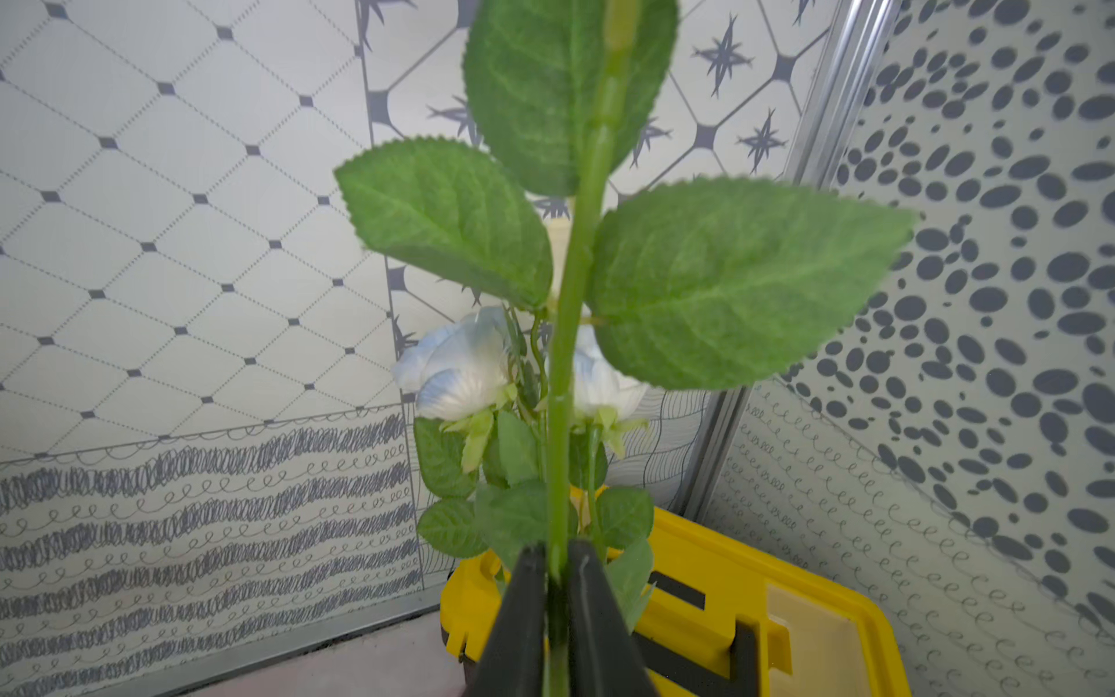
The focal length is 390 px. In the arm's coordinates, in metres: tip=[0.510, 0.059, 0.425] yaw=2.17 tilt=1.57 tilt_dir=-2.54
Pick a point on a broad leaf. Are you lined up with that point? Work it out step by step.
Broad leaf: at (698, 288)
Where the gripper would land if lowered straight down: (554, 563)
Offset right in the picture ≈ 0.021 m
Offset up in the picture ≈ 0.003 m
Picture right, in the arm's axes = (cos(yaw), sin(yaw)) = (cos(2.17), sin(2.17)) = (-0.564, 0.826)
Picture up, in the arm's axes = (-sin(yaw), cos(yaw)) = (-0.826, -0.564)
Move = offset right × picture right + offset up × picture up = 0.021 × (-0.564, 0.826) + 0.003 × (-0.826, -0.564) = (-0.014, 0.016) m
Target = tip + move = (0.510, 0.059) + (-0.014, 0.016) = (0.496, 0.075) m
Length of the move = √((-0.014)² + 0.016²) = 0.021 m
Lined up (within 0.02 m)? 0.021 ≥ 0.02, so no
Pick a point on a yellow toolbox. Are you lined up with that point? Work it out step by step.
Yellow toolbox: at (752, 628)
Where the gripper would land if lowered straight down: (554, 563)
Offset right in the picture ≈ 0.174 m
Offset up in the picture ≈ 0.121 m, after correcting for the viewing angle (in raw pixels, the point is below the landing spot)
Picture right, in the arm's axes = (cos(yaw), sin(yaw)) = (cos(2.17), sin(2.17)) = (-0.564, 0.826)
Picture up, in the arm's axes = (-sin(yaw), cos(yaw)) = (-0.826, -0.564)
Move = offset right × picture right + offset up × picture up = 0.174 × (-0.564, 0.826) + 0.121 × (-0.826, -0.564) = (-0.198, 0.075) m
Target = tip + move = (0.510, 0.059) + (-0.198, 0.075) = (0.312, 0.134) m
Length of the move = √((-0.198)² + 0.075²) = 0.212 m
Lined up (within 0.02 m)? 0.212 ≥ 0.02, so no
